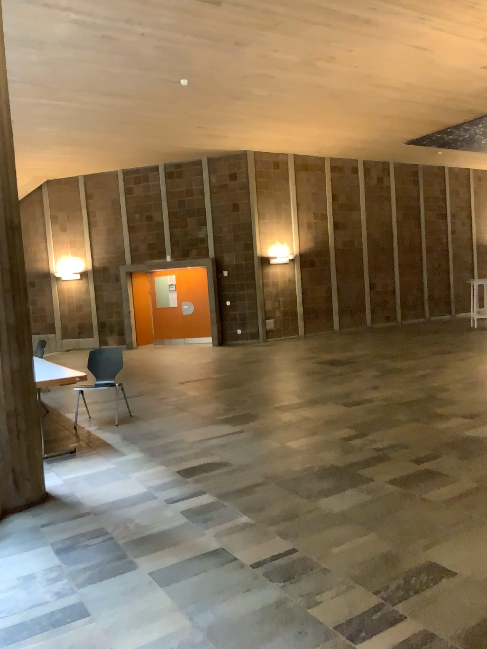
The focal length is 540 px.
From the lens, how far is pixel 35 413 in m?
3.84

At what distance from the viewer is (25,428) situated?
12.3 ft

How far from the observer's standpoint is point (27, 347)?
3.85m

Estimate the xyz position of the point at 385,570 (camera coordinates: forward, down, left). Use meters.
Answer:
(2.67, 1.22, -0.69)

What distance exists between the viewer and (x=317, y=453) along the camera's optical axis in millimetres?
4484

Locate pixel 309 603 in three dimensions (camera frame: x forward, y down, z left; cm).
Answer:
(244, 126, -29)

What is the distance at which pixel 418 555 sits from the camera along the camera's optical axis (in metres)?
2.80

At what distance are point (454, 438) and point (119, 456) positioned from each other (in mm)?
2904

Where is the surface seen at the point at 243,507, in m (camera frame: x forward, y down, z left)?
(3.54, 1.20, 0.01)

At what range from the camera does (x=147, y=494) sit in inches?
152

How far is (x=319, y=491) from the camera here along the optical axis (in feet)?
12.1

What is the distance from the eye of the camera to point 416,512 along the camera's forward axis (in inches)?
130

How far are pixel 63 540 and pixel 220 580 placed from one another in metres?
1.10

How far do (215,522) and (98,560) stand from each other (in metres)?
0.73

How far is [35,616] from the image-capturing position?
8.20 feet
